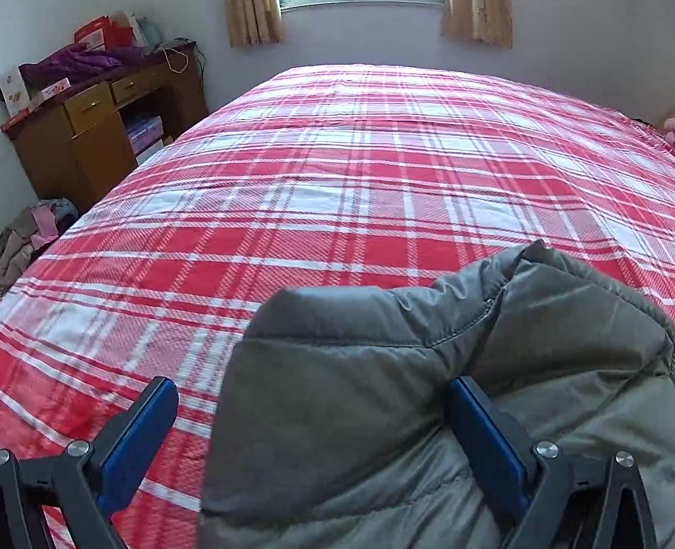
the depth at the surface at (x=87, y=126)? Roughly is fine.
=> 94 cm
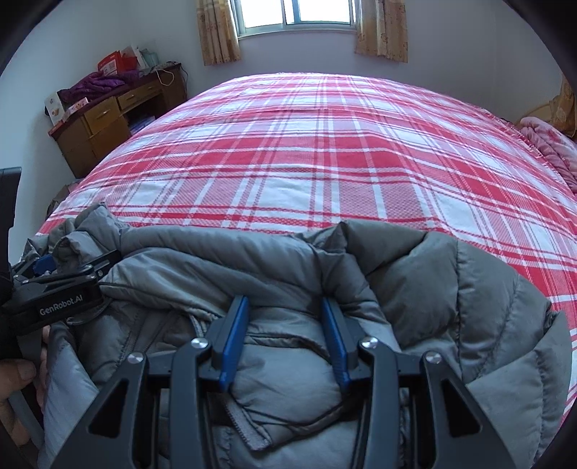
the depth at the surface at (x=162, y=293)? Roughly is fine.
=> 11 cm
